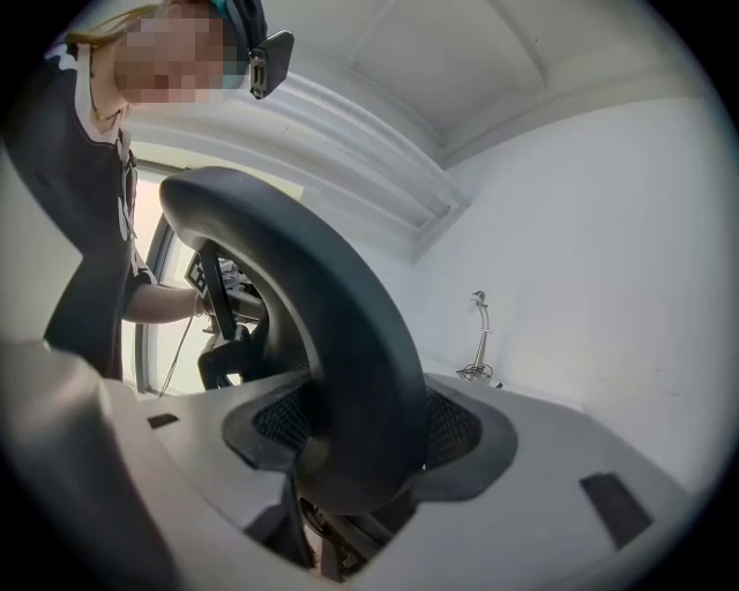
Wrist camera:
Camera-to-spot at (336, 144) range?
83.1 centimetres.
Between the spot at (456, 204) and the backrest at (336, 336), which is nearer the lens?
The backrest at (336, 336).
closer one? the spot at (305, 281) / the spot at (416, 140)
The spot at (305, 281).
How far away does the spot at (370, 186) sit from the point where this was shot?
118.5 centimetres.
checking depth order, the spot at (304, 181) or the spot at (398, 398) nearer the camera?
The spot at (398, 398).
